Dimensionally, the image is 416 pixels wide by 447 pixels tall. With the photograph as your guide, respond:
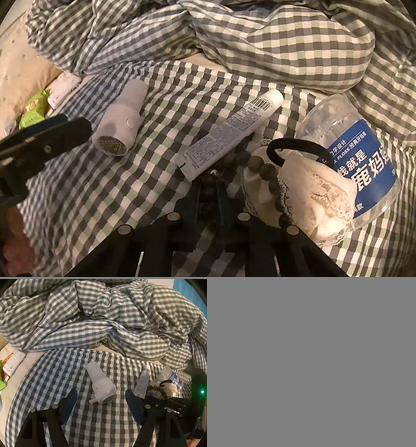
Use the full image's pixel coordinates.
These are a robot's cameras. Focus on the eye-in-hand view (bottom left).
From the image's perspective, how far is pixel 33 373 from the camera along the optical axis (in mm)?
155

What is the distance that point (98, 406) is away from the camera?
149 millimetres

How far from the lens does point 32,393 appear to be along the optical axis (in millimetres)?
124

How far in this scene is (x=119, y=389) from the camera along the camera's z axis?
186 millimetres

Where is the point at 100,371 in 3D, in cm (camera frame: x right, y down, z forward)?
(-0.6, 1.8, 17.7)

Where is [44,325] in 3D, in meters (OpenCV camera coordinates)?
(-0.169, -0.116, 0.177)

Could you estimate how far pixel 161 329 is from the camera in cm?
21.9

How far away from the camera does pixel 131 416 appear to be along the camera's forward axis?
0.14m

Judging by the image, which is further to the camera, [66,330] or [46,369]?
[66,330]

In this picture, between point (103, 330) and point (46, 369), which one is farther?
point (103, 330)

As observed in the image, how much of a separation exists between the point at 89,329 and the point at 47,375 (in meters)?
0.17

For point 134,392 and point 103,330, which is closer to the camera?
point 134,392

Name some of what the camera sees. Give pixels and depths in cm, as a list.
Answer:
- flat checked sheet (64, 373): 19.1 cm
- grey-and-white checked duvet (104, 317): 23.7 cm

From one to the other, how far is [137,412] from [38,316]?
1.012 ft

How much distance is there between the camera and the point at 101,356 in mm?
240

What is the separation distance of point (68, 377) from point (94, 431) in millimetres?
135

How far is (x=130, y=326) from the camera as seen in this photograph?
245 millimetres

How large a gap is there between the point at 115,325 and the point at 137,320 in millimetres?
77
